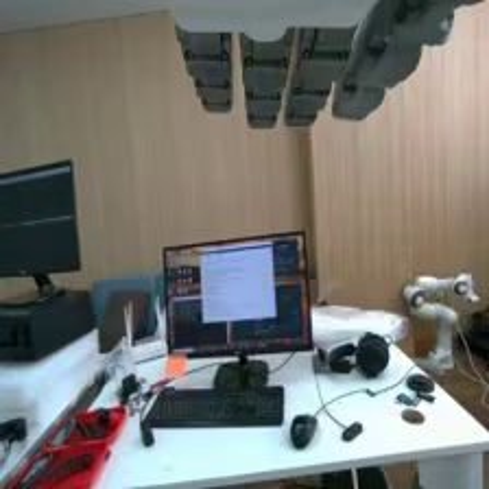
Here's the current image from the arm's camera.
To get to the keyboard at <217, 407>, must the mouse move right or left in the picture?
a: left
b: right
a
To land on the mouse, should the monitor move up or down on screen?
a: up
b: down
b
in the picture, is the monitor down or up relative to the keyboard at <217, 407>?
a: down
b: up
b
